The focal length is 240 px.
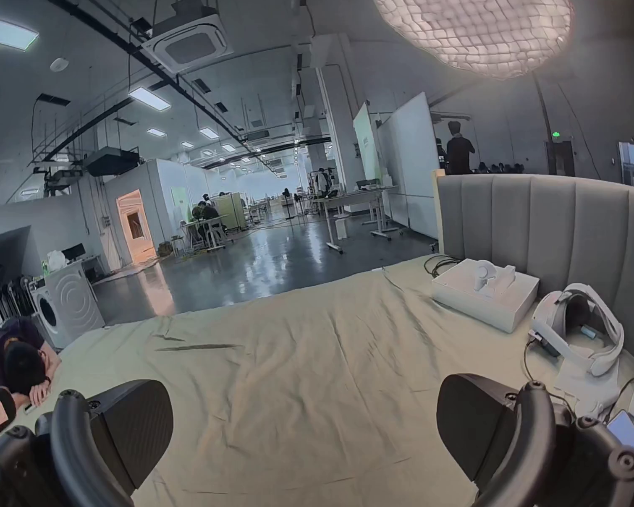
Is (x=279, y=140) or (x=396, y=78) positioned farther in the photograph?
(x=279, y=140)

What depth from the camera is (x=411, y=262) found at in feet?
3.36

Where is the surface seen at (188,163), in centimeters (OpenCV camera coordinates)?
(-415.2, -301.1, 679.5)

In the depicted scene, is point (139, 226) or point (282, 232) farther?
point (139, 226)

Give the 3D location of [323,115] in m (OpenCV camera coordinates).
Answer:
(0.254, -4.283, 6.663)

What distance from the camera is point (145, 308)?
260.3 cm

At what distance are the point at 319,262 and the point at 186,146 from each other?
6.79 metres

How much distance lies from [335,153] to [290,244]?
9.906ft

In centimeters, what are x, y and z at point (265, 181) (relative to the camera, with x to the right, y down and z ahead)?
(-151.9, -218.8, 688.7)

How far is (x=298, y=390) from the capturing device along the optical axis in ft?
1.46

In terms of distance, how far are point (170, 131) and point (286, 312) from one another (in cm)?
805.7

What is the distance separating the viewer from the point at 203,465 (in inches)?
10.63

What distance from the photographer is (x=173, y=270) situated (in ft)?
14.16

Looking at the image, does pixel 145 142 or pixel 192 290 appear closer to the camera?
pixel 192 290

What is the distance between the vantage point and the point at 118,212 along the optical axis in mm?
5810

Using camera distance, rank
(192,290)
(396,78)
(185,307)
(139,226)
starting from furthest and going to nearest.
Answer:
(139,226) > (396,78) > (192,290) > (185,307)

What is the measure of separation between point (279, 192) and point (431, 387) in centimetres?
696.5

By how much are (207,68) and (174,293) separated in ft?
19.10

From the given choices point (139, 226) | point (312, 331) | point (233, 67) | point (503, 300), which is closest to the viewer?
point (503, 300)

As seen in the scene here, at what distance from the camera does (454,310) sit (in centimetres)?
59.8

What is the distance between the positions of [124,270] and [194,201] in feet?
10.04

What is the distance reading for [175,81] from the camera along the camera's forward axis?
3506 millimetres

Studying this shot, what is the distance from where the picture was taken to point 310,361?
534 mm
